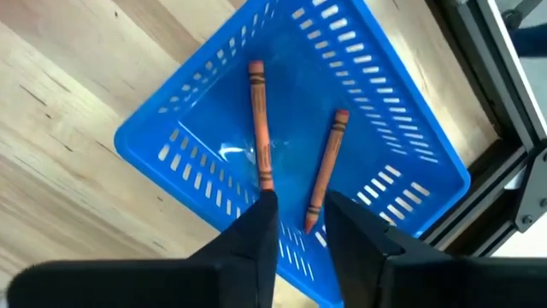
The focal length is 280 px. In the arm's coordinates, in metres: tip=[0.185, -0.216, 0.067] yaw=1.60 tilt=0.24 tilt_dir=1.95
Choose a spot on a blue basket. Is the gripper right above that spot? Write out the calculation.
Blue basket: pixel (291, 128)
Going straight down, the gripper lands at: (271, 154)
Error right in the image: about 0.014 m
Error up in the image: about 0.014 m
Image right, in the arm's axes = (cos(yaw), sin(yaw)) = (cos(1.60), sin(1.60)) = (-0.029, 1.000)
Image up, in the arm's axes = (-sin(yaw), cos(yaw)) = (-1.000, -0.029)
Move = error right * image right + error up * image up = 0.014 * (-0.029, 1.000) + 0.014 * (-1.000, -0.029) = (-0.014, 0.014) m
New position = tip + move = (0.185, -0.216) + (-0.014, 0.014) = (0.171, -0.202) m
Distance to move = sqrt((-0.014)^2 + 0.014^2) = 0.01980 m
Lined up (within 0.02 m)? 0.01980 < 0.02, so yes
